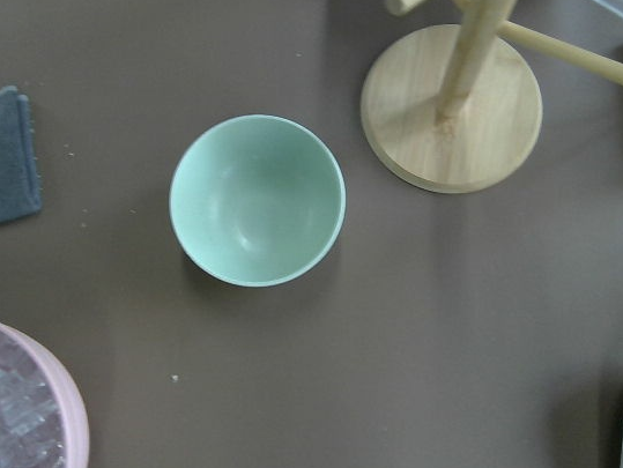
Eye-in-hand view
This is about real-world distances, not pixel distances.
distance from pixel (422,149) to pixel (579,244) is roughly 0.15 metres
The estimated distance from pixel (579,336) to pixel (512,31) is 0.24 metres.
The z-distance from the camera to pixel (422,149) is 0.45 metres.
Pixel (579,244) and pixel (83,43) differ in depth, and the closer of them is pixel (579,244).
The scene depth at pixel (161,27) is 0.50 metres.
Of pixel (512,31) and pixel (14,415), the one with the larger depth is pixel (14,415).
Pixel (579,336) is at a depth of 0.42 metres.
